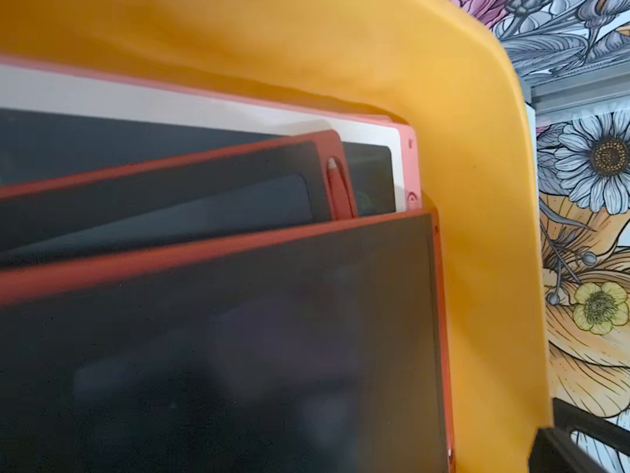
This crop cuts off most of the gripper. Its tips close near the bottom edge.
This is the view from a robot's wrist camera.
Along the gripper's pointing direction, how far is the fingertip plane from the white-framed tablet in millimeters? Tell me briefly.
40 mm along the approach axis.

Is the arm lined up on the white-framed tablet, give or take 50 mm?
no

